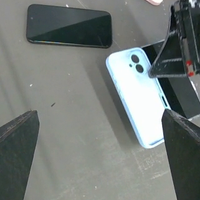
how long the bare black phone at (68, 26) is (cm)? 14.6cm end to end.
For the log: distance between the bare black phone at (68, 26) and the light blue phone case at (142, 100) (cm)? Straight line: 17.8cm.
